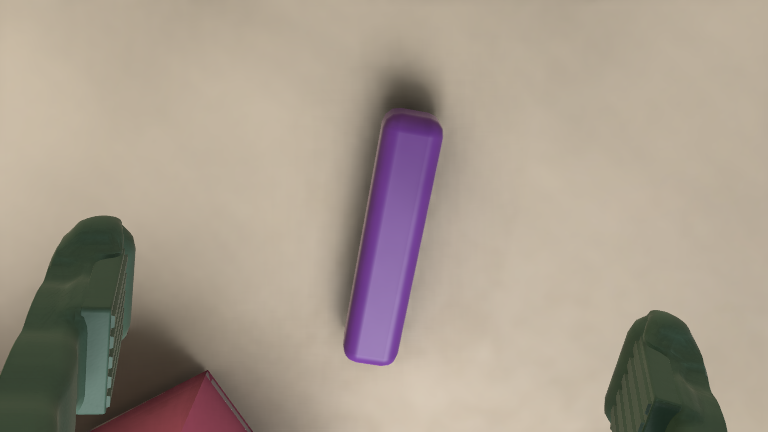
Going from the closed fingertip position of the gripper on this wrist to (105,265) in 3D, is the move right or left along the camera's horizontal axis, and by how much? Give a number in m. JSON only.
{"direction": "left", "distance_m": 0.060}

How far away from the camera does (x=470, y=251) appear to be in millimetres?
269

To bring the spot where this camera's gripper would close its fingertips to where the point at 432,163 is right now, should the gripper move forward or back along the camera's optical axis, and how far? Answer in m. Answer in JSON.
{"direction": "forward", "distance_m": 0.061}

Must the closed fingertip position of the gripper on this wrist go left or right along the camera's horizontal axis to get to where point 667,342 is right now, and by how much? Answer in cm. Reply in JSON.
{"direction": "right", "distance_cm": 6.8}

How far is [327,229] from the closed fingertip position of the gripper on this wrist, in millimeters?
95

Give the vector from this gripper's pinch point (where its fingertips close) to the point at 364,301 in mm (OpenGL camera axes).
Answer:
(-6, -5, -77)

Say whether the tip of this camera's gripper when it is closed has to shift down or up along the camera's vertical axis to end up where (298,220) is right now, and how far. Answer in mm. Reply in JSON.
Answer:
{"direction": "up", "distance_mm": 25}

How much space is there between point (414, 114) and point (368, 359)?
9.6 cm

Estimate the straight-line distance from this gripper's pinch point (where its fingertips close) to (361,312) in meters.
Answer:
0.079

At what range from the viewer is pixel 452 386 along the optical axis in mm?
289

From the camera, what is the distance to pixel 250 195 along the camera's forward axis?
26.0cm

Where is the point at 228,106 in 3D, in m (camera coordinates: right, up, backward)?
(-0.058, 0.041, -0.249)

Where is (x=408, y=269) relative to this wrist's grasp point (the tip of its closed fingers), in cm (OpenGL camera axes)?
(1.0, 0.7, -7.3)

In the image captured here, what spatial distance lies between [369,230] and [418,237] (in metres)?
0.018

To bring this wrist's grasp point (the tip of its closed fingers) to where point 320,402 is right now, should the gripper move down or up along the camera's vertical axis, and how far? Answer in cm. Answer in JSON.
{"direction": "down", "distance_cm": 5.4}

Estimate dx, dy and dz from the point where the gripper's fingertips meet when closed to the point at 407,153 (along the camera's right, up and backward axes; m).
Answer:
(0.009, 0.048, -0.058)

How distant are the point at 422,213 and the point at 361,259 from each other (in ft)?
0.095

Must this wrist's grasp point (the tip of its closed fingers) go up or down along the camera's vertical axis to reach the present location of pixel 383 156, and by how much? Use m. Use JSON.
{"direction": "up", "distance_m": 0.048}

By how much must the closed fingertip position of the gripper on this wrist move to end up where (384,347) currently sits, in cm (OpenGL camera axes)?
(0.1, -2.4, -8.3)

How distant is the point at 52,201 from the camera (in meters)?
0.259
